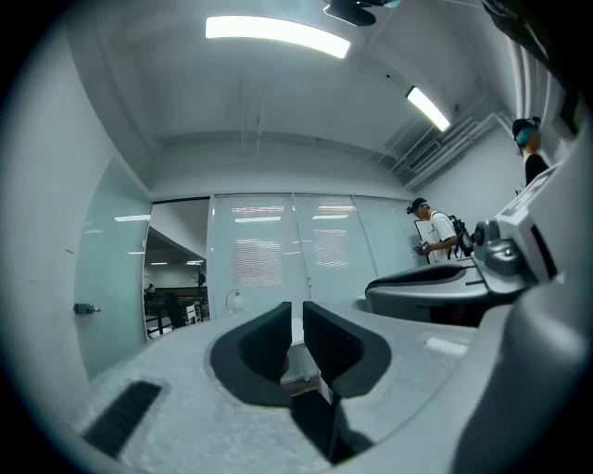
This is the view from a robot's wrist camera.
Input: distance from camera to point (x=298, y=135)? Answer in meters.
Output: The camera is 2.156 m from point (x=298, y=135).
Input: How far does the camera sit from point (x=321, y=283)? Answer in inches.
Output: It's roughly 64.5 in from the lens.
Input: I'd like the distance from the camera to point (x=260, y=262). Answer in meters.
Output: Around 1.556 m.
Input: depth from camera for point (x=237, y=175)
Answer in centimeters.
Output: 181.8 cm or so.
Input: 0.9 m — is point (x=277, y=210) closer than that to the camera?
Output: no
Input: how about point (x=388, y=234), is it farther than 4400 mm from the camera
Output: no
